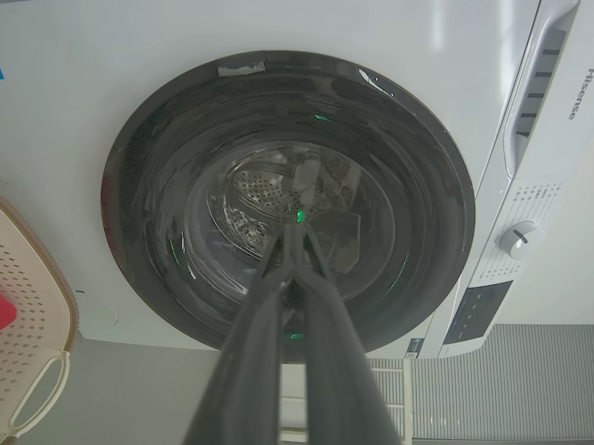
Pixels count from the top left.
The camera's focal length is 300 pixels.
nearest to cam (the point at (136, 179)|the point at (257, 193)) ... point at (136, 179)
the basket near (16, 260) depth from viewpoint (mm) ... 420
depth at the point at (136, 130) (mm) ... 342
